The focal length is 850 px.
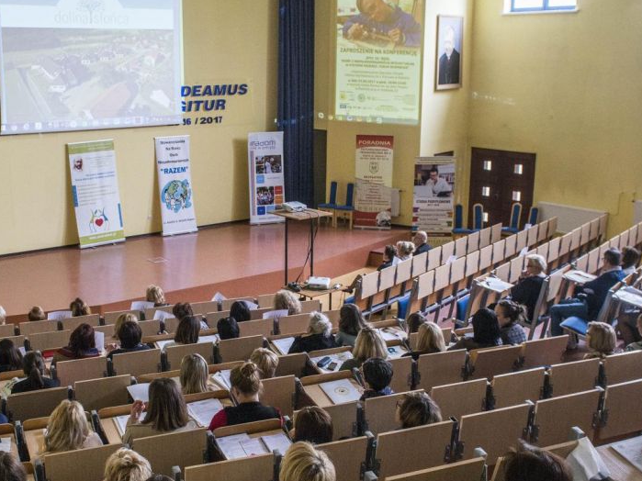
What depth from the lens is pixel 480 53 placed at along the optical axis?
14.6 metres

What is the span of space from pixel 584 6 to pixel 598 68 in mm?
948

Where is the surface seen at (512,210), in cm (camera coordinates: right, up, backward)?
(321, 50, -1449)

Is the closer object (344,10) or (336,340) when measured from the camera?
(336,340)

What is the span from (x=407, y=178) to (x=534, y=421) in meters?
9.79

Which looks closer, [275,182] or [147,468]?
[147,468]

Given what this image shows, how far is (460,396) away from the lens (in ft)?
16.8

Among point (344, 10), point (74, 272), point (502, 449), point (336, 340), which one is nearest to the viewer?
point (502, 449)

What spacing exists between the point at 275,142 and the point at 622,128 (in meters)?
5.48

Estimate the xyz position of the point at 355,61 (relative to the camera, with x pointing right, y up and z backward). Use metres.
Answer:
(0.56, 2.93, -14.03)

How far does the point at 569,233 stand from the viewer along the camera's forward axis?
11.8 m

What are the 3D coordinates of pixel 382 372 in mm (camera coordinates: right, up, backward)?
(361, -778, -4983)

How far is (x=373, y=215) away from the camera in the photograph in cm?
1439

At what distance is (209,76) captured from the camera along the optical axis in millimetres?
13833

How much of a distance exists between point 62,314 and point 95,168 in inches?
186

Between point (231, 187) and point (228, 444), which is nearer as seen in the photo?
point (228, 444)

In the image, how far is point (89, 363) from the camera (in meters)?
5.89

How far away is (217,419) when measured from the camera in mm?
4590

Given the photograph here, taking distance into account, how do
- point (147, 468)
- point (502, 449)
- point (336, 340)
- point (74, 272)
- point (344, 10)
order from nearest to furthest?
point (147, 468), point (502, 449), point (336, 340), point (74, 272), point (344, 10)

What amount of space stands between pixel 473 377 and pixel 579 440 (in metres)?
2.54

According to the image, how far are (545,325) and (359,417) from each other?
4496 millimetres

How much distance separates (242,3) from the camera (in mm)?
13984

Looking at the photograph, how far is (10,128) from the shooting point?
11847mm
